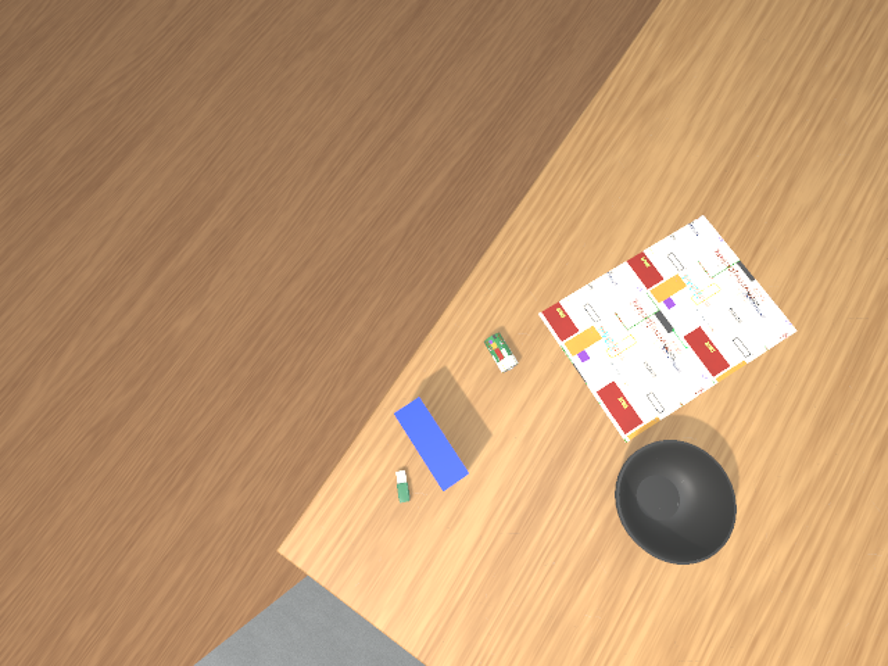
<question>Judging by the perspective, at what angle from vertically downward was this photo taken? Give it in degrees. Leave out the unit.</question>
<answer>15</answer>
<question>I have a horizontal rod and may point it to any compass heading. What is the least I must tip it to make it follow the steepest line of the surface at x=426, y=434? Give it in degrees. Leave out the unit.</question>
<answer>0</answer>
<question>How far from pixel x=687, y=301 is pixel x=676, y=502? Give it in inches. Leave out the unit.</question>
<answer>10.9</answer>
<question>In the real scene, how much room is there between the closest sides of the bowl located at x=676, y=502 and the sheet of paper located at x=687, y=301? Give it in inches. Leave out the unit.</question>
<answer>1.1</answer>
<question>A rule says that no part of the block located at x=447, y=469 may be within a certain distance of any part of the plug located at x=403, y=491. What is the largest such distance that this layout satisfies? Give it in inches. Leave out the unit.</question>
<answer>1.2</answer>
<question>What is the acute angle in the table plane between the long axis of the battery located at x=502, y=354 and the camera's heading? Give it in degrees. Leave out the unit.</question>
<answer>28</answer>
